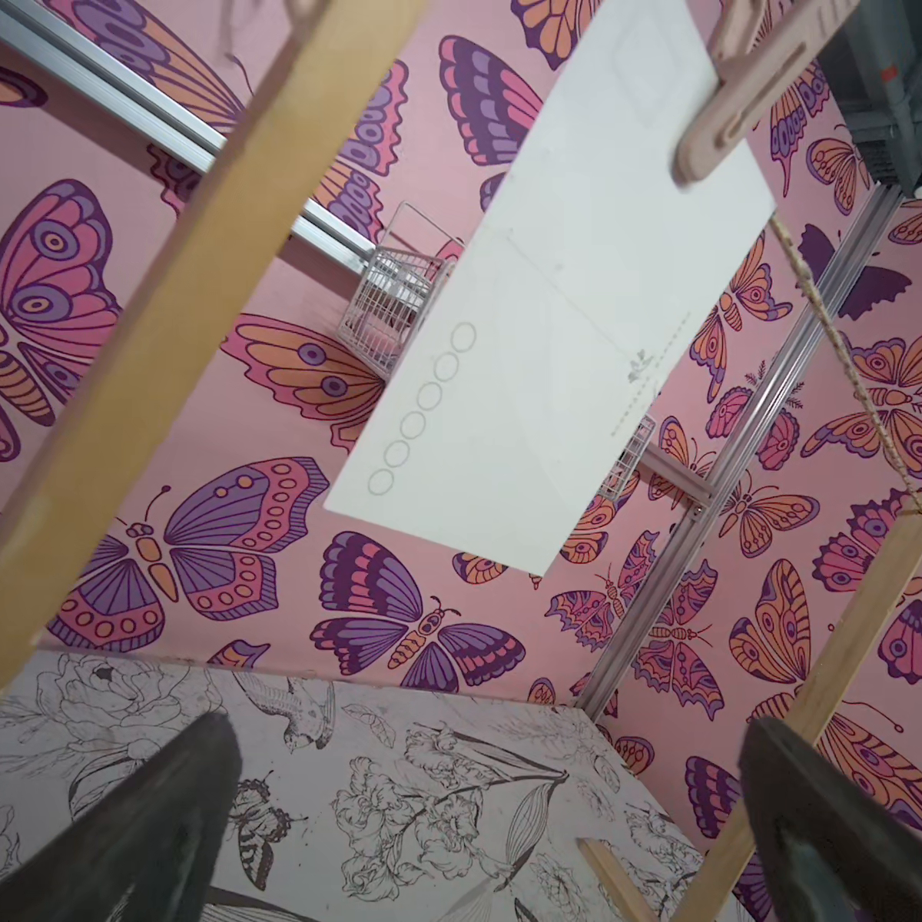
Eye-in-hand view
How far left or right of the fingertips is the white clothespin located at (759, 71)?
71 millimetres to the right

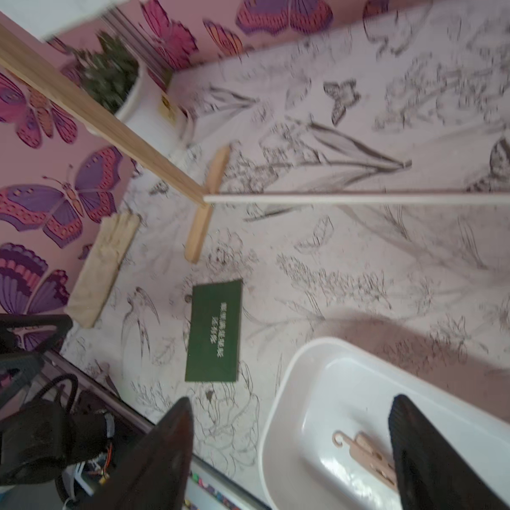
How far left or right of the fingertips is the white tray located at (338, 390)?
55 millimetres to the right

